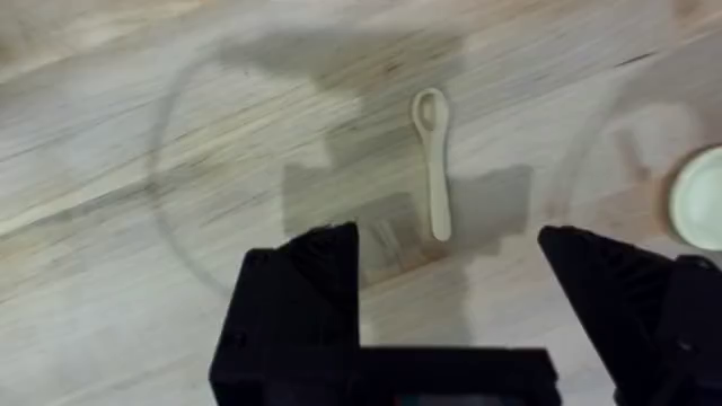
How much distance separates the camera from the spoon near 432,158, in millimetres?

About 299 millimetres from the camera.

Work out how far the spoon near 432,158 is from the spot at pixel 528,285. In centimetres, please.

12.9 centimetres or so.

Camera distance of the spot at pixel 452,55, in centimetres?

28.8 centimetres or so.

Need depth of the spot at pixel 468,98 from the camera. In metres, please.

Approximately 0.294 metres.

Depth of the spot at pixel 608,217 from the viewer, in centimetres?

That's 31.7 centimetres.

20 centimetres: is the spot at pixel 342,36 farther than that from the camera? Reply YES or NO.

YES.

